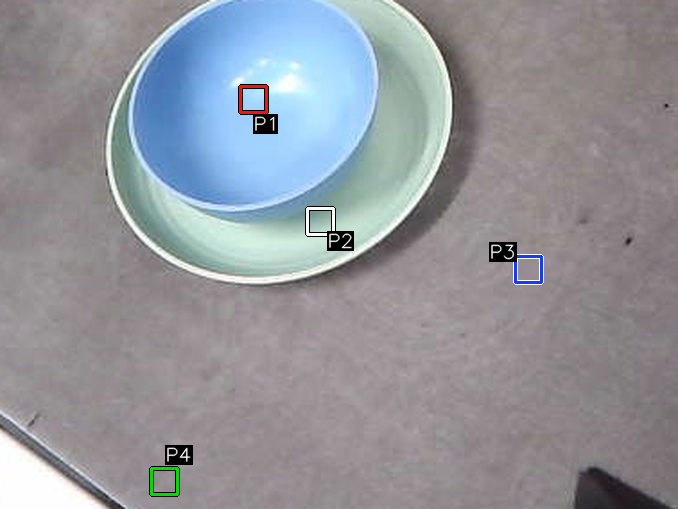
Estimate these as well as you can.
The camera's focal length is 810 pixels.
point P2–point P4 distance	6 inches.
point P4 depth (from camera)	16 inches.
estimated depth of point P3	17 inches.
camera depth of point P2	18 inches.
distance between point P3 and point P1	7 inches.
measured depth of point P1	19 inches.
